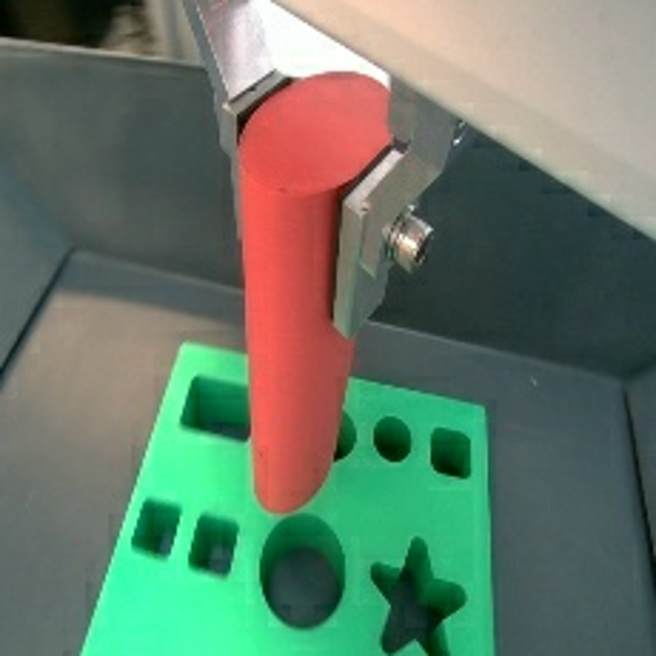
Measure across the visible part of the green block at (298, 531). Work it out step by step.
Real span ~ 23.3 cm
Edges: (121, 531), (489, 531)
Span in pixels = 489 - 121 = 368 px
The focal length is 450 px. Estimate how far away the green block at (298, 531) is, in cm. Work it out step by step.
Distance from the camera = focal length * real span / span in pixels = 450 * 23.3 / 368 = 28.5 cm
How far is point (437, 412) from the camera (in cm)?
31.6
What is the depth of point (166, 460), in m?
0.307
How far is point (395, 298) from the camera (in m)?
0.397
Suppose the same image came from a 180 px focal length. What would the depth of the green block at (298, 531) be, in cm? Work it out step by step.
Distance from the camera = focal length * real span / span in pixels = 180 * 23.3 / 368 = 11.4 cm
